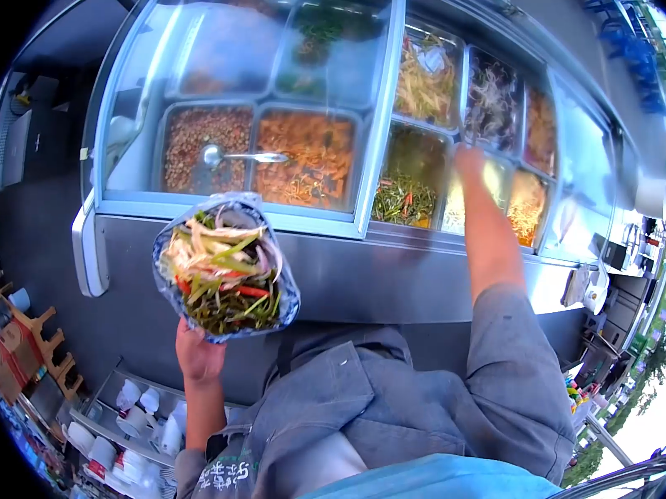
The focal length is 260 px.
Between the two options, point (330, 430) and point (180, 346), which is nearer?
point (330, 430)

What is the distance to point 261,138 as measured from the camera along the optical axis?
62.1cm

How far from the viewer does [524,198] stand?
76.8 cm

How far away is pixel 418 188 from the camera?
710mm

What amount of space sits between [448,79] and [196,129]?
0.797 meters

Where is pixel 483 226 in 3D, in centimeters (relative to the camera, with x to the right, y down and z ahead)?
(25.2, -4.0, 37.8)

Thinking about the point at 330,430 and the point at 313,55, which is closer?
the point at 330,430

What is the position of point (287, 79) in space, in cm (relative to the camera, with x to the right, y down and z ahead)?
(-13.1, -45.1, 56.8)

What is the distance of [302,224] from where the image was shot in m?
0.477

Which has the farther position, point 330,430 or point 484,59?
point 484,59

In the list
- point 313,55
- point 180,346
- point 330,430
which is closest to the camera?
point 330,430

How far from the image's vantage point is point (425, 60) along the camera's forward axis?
0.630 meters

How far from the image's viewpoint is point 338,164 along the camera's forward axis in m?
0.668

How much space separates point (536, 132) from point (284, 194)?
1.004m

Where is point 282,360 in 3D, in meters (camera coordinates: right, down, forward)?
(-0.105, 0.223, 0.476)

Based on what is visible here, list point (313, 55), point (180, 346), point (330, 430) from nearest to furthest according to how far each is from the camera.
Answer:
point (330, 430), point (180, 346), point (313, 55)

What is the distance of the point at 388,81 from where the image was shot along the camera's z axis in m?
0.414

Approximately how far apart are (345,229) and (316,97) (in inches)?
14.91

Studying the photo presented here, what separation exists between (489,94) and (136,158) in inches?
44.90

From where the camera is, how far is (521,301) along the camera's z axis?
248 millimetres

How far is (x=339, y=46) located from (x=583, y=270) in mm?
1236

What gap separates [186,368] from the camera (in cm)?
31.8

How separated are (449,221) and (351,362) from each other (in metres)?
0.624
